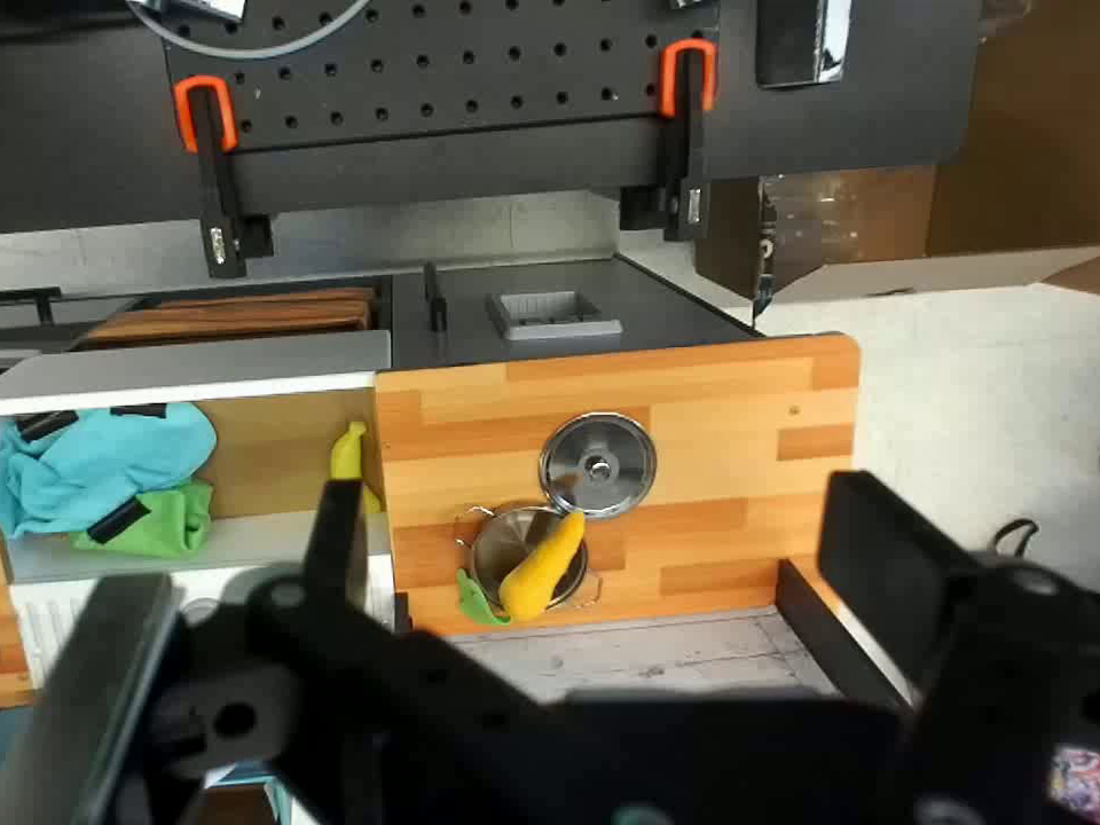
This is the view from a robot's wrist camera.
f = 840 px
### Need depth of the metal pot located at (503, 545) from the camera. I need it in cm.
~69.7 cm

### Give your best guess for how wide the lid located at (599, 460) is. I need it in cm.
~9.5 cm

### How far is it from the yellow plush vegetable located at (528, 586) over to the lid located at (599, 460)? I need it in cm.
~11.8 cm

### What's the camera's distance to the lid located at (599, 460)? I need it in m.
~0.686 m

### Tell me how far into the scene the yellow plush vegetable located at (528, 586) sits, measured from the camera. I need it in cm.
~66.1 cm

